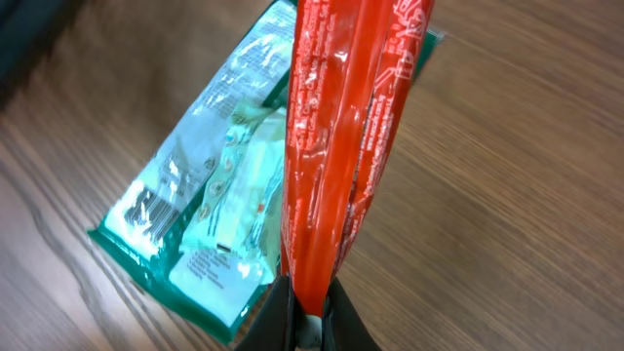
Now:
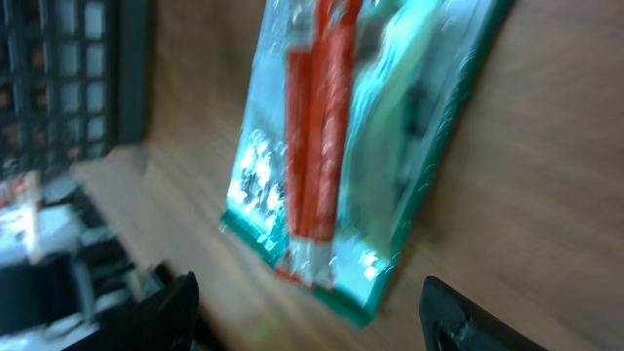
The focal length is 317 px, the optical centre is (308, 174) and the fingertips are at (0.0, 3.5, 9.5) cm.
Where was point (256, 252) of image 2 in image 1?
[125, 271]
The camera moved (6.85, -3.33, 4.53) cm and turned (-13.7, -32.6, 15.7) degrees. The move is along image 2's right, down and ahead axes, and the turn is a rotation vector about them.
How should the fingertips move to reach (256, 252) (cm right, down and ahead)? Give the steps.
Match in image 1: (125, 271)
Lens distortion: small
Without the rotation = (125, 271) rotated by (13.7, 32.6, -15.7) degrees = (342, 200)
Disparity in x = 342 - 256 = 86 px
Pixels from centre = 342 - 308 = 34 px
Depth = (focal length · move right - pixels from centre · move ahead) / disparity = (317 · 6.85 - 34 · 4.53) / 86 = (2171.45 - 154.02) / 86 = 2017.43 / 86 = 23.5 cm
Right of the camera = (x - centre x) · depth / focal length = (256 - 308) · 23.5 / 317 = -3.9 cm
Down from the camera = (y - centre y) · depth / focal length = (252 - 174) · 23.5 / 317 = 5.8 cm
From the fingertips = (right, down, depth) - fingertips = (-3.9, 5.8, 23.5) - (0.0, 3.5, 9.5) = (-3.9, 2.3, 14.0) cm
Would closing now pinch that exact spot? no
